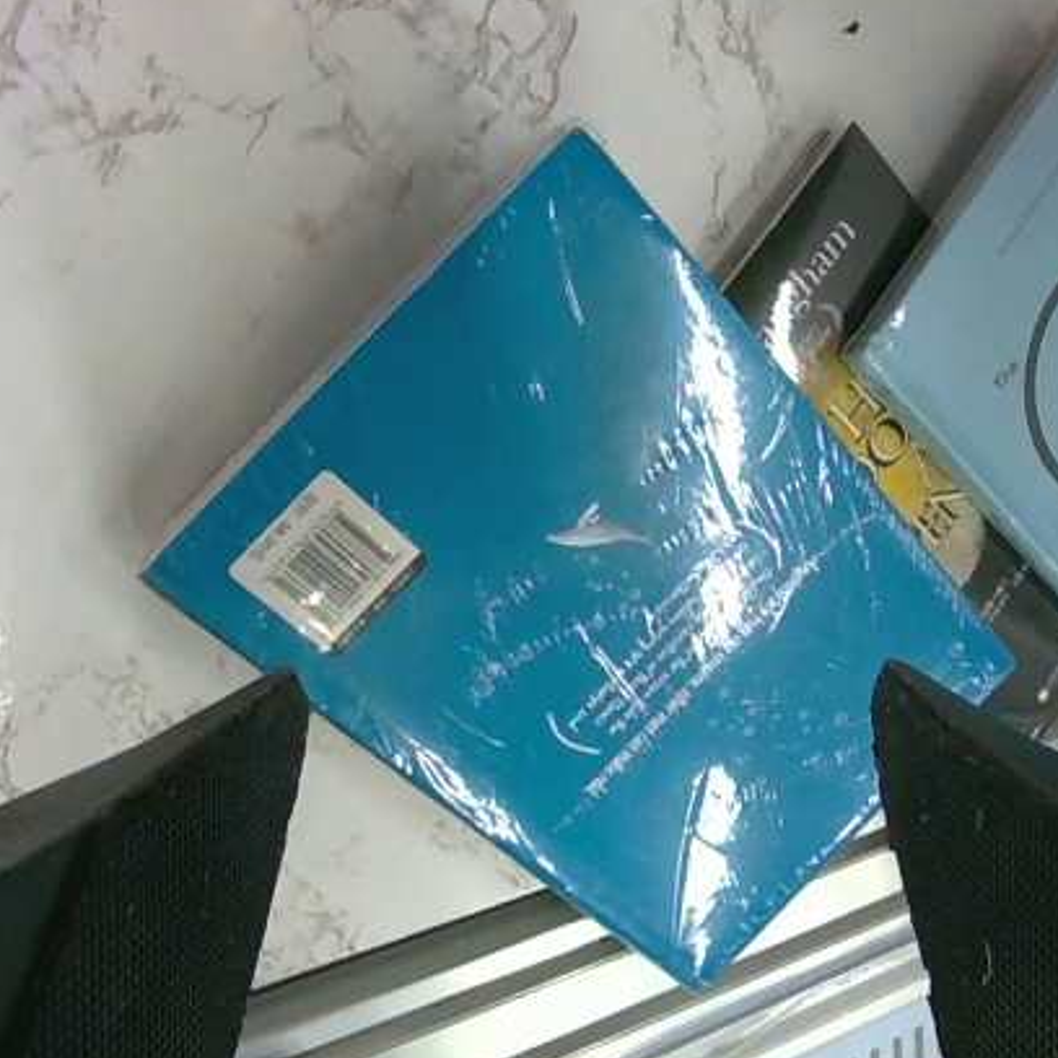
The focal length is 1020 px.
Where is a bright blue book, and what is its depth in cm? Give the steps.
Position in the image: (558, 548)
Edge pixels: (413, 781), (794, 392)
Span in the image = √((794 - 413)² + (781 - 392)²) = 545 px
True span ≈ 14.7 cm
Depth = focal length × true span / span in the image = 1020 × 14.7 / 545 = 27.5 cm
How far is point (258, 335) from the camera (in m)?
0.263
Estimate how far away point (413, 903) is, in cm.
30.8
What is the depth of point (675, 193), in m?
0.307
